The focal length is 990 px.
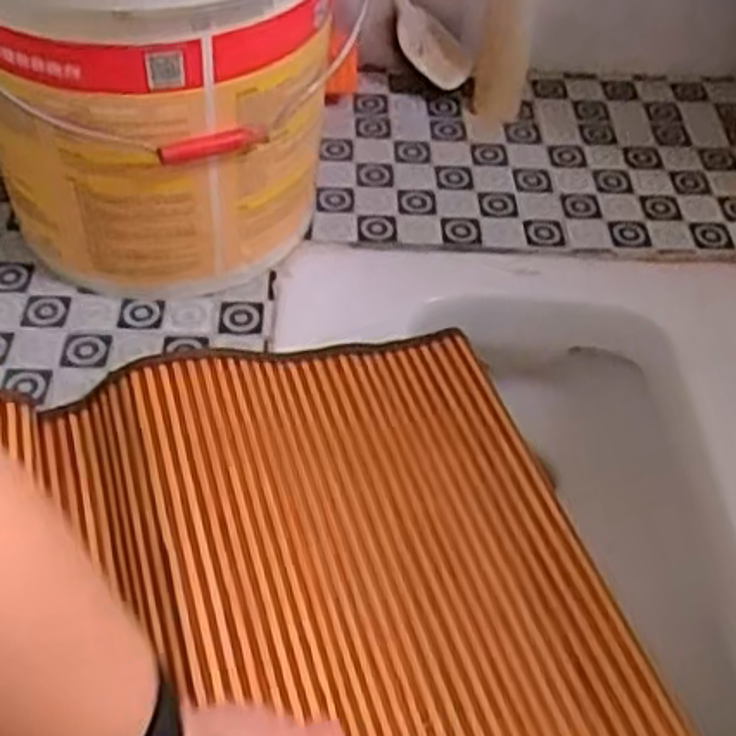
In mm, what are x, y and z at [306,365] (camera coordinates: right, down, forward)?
(-45, -3, 725)

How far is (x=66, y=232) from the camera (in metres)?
0.749

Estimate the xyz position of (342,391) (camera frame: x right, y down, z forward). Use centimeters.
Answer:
(-1.8, 1.6, 70.6)

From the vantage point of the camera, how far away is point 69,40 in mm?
595

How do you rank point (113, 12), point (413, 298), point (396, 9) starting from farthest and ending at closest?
point (396, 9) > point (413, 298) > point (113, 12)

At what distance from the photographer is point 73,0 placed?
0.560m

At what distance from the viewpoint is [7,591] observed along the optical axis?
28.1 centimetres

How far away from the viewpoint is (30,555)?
28.7 centimetres

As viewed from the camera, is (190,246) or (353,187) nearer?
(190,246)

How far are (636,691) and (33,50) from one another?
536 mm

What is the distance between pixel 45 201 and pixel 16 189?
3.4cm

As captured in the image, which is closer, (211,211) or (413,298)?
(211,211)

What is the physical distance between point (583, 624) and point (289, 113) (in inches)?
15.57

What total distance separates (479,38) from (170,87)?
16.31 inches

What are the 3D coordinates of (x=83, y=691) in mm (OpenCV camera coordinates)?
(-88, 100, 315)

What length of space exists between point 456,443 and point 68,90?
34.8 cm

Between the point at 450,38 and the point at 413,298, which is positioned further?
the point at 450,38

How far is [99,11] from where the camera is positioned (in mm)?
568

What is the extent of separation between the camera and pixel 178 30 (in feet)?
1.935

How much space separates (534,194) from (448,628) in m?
0.435

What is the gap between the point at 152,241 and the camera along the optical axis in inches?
28.88

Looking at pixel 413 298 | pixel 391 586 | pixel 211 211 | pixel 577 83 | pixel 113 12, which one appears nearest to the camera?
pixel 113 12

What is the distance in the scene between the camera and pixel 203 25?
0.591m
